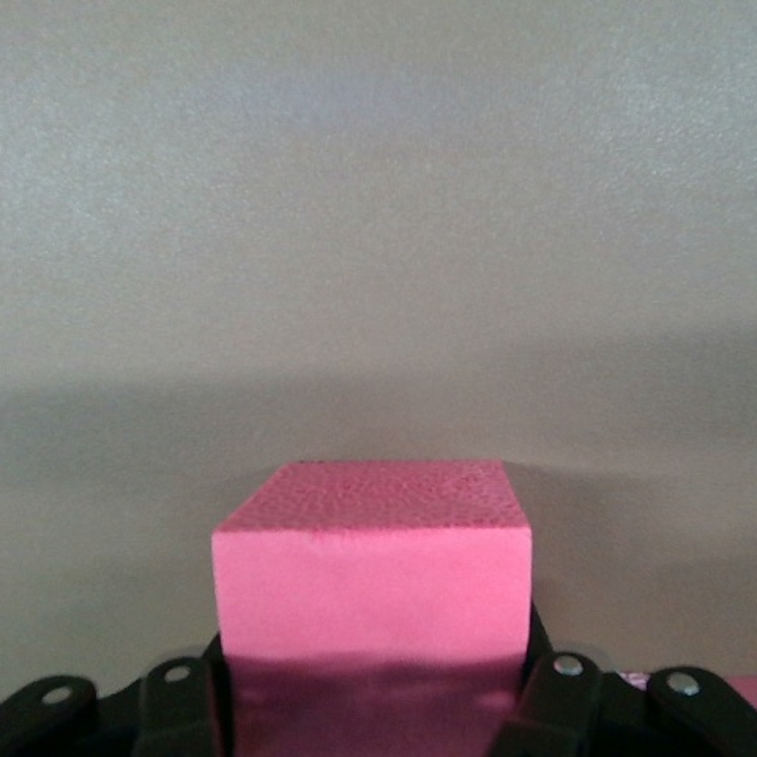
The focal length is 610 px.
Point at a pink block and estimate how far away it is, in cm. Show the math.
Pixel: (374, 579)
Edges: (218, 608), (529, 608)
Apparent span = 529 - 218 = 311 px
True span ≈ 5.8 cm
Depth = focal length · true span / apparent span = 610 · 5.8 / 311 = 11.4 cm
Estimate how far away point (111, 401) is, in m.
0.175
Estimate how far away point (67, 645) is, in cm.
19.1
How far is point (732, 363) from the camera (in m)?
0.164
